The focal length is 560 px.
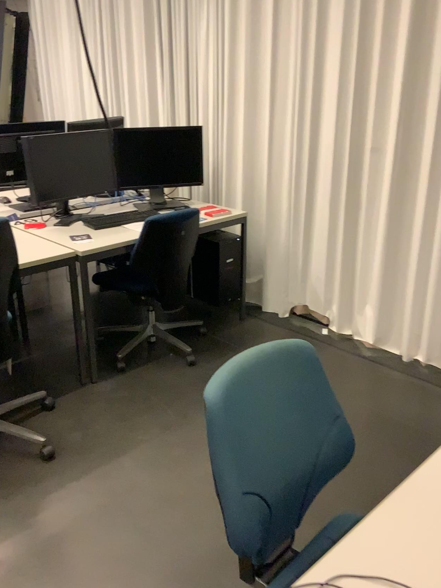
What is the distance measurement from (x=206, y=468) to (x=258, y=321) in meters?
1.53

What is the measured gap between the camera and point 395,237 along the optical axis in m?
3.00

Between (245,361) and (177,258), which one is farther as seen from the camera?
(177,258)

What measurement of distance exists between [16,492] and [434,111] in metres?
2.49

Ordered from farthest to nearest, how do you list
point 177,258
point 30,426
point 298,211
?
point 298,211
point 177,258
point 30,426

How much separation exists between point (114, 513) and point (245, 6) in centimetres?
287

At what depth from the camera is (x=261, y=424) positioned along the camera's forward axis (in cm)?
117

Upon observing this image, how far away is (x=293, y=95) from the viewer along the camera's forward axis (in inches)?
128

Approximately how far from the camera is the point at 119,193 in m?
3.40

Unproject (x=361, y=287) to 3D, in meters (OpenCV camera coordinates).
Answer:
(0.81, -0.04, 3.24)

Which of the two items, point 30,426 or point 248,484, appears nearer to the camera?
point 248,484

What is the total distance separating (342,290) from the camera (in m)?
3.35

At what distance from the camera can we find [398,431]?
2.54 meters

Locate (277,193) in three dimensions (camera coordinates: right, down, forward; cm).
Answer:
(36, -64, 356)

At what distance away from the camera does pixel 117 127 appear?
133 inches

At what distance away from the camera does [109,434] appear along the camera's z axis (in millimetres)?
2527

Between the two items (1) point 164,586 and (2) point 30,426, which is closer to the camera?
(1) point 164,586

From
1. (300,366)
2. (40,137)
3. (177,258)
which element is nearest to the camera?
(300,366)

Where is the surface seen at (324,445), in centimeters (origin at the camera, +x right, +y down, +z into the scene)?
(24, 34, 128)

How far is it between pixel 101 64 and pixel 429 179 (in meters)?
2.88

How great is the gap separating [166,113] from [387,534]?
11.7 ft

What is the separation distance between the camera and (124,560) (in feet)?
6.09

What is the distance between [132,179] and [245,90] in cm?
91
